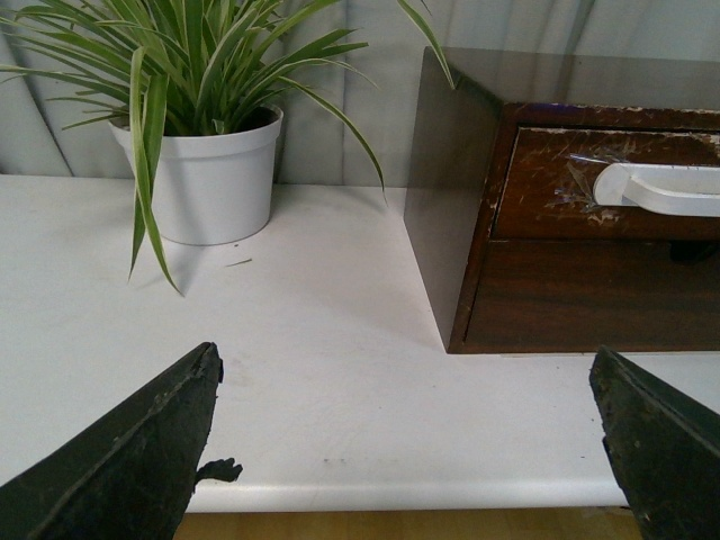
The spot at <613, 287> sits 0.35 meters from the camera.
From where the picture was taken, the spot at <626, 443> is about 0.09 meters away.
Seen from the camera, the spot at <105, 516> lies at a depth of 0.06 meters.
The image puts the spot at <473, 263> at a depth of 0.33 meters.
The camera sees the spot at <216, 509> at a depth of 0.27 meters.
Between the spot at <271, 432> and the spot at <320, 286>, the one that lies farther from the camera is the spot at <320, 286>.
